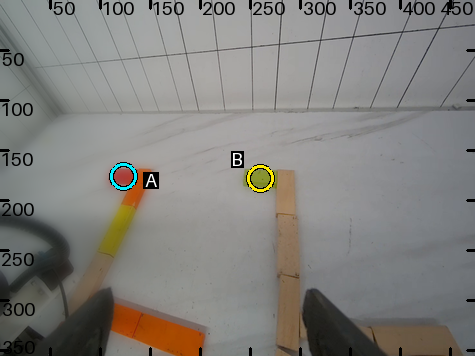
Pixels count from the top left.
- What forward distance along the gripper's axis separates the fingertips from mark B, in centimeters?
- 29.3cm
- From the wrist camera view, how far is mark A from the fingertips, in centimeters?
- 41.3cm
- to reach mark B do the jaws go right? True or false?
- True
